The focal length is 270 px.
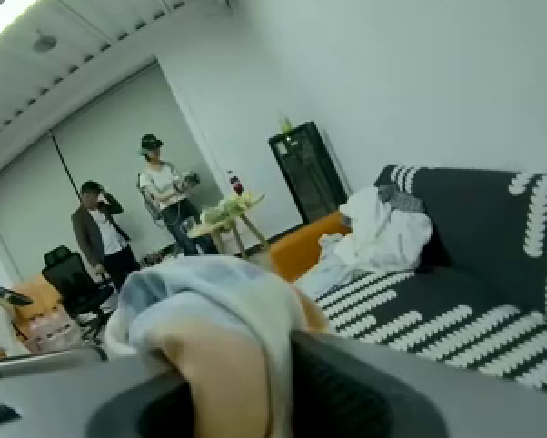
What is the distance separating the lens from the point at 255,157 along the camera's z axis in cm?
217.5

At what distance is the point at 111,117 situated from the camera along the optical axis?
6.951ft

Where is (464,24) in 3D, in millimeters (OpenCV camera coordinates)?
(386, -383, 397)

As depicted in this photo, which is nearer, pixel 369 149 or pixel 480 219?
pixel 480 219

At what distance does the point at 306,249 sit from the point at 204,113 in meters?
1.58

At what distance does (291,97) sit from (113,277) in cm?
202.2

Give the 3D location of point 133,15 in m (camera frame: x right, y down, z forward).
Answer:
(-1.168, -1.654, 1.740)

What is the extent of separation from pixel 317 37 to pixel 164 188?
1.53 metres

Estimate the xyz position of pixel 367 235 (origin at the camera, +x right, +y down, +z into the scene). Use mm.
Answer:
(313, 57, 874)

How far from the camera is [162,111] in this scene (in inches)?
84.66

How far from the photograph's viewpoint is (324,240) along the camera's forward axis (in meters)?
1.06

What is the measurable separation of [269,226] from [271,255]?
1195 mm

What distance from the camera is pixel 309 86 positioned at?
1451 mm

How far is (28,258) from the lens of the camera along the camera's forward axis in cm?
221.6

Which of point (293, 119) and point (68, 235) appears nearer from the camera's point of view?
point (293, 119)

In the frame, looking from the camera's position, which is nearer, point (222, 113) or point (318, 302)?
point (318, 302)

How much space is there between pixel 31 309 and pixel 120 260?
3.613 feet

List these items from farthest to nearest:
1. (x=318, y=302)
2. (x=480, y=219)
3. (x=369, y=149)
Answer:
(x=369, y=149) → (x=318, y=302) → (x=480, y=219)

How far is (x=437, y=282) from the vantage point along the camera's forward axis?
2.185 feet

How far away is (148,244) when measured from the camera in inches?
93.47

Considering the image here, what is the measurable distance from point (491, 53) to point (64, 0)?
90.77 inches

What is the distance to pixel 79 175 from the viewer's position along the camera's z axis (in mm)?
2175

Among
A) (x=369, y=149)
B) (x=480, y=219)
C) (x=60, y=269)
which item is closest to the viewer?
(x=480, y=219)
